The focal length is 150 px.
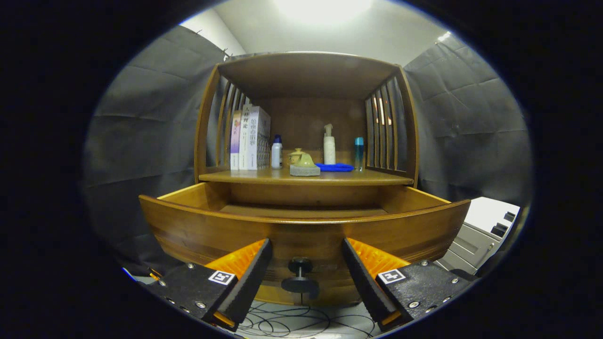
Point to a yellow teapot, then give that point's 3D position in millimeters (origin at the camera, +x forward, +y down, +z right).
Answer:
(302,159), at (396, -47, -9)

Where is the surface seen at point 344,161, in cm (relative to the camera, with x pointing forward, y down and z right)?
(66.4, -7.1, 17.0)

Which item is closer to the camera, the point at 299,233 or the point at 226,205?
the point at 299,233

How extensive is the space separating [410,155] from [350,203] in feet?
0.822

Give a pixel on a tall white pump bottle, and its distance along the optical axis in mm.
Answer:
[329,146], 569 mm

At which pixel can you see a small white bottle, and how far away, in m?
(277, 153), 0.538 m

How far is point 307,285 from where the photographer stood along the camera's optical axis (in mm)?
96

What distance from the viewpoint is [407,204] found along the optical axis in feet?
0.959

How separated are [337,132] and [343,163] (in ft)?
0.517

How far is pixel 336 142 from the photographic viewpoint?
0.653 m

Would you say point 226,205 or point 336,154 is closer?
point 226,205

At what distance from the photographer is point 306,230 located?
0.445 ft

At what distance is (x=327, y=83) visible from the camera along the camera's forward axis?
46.4 cm

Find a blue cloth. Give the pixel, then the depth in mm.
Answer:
[335,166], 492 mm

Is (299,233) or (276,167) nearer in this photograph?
(299,233)

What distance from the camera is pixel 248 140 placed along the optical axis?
1.585 ft

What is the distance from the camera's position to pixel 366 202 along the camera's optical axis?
472 millimetres

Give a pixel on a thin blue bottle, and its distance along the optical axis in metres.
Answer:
(359, 153), 0.563 metres

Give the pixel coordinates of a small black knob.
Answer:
(300, 273)

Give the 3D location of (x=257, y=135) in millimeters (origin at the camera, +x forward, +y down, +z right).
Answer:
(489, -157, -163)

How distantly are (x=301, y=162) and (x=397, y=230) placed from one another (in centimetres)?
29.4

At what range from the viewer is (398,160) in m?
0.398

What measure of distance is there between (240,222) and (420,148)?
1204 millimetres
